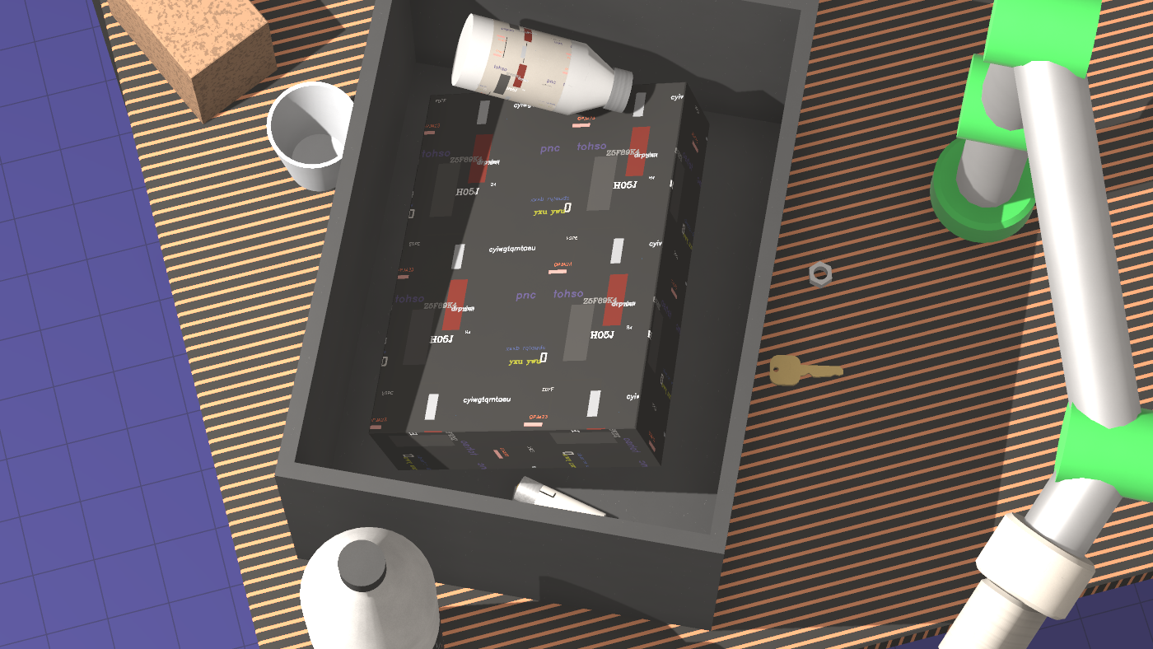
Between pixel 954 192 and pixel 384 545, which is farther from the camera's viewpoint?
pixel 954 192

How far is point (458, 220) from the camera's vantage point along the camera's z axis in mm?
2571

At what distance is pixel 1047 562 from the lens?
91.50 inches

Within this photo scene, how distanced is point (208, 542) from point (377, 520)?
1.04 meters

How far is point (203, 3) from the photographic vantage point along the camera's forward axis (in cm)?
263.0

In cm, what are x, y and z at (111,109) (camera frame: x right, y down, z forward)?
(-46.2, -21.4, 360.7)

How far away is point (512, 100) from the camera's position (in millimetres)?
2545

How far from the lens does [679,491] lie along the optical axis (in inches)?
102.82

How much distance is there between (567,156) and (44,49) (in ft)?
3.91

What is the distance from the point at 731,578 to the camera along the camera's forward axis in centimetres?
259.5

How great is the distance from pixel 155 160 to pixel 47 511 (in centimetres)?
86.5

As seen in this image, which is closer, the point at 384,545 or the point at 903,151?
the point at 384,545

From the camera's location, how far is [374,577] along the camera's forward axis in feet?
7.46

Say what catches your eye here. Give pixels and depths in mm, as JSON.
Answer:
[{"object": "cup", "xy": [310, 133], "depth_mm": 2691}, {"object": "key", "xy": [795, 371], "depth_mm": 2639}]

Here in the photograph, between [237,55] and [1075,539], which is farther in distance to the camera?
[237,55]

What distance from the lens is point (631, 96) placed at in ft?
8.45

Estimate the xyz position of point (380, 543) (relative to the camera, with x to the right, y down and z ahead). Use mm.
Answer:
(-126, 141, 2326)

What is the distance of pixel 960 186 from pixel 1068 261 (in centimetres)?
34.4
